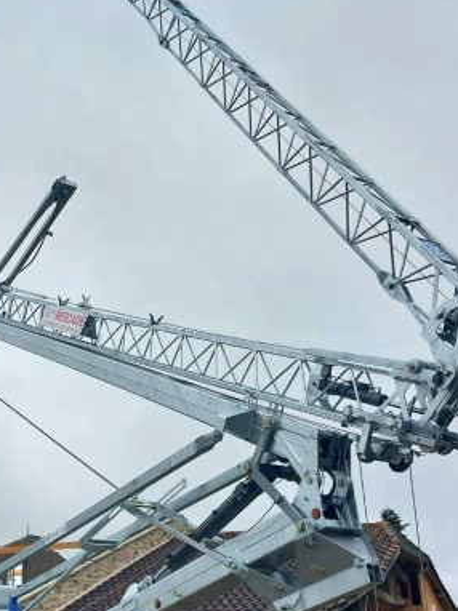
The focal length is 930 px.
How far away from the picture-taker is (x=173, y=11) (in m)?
18.5

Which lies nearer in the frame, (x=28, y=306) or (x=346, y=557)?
(x=346, y=557)

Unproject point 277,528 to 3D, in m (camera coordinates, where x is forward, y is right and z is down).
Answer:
(10.37, 0.56, 2.53)

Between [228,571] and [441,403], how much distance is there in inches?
121

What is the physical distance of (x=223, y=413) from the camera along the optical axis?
11.3 metres

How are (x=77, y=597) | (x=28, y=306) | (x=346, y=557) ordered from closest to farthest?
(x=346, y=557), (x=28, y=306), (x=77, y=597)

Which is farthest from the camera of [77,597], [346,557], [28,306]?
[77,597]

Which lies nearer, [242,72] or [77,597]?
[242,72]

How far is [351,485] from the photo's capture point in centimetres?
1049

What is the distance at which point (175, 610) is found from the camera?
36.6 feet

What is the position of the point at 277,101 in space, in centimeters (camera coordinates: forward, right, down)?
(1544, 75, -322)

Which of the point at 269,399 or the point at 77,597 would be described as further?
the point at 77,597

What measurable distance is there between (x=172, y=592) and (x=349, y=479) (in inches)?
103

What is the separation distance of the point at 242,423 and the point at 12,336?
19.9 feet

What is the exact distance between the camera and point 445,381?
421 inches

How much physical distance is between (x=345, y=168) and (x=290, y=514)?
5.69 m

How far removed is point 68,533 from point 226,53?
9.03 metres

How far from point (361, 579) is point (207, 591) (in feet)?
6.38

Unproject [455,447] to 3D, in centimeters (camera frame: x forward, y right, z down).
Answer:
(1065, 256, 162)

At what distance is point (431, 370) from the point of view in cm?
1084

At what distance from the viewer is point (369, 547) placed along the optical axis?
1034 cm

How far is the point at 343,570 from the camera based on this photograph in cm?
1019

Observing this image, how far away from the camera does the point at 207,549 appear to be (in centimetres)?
1090
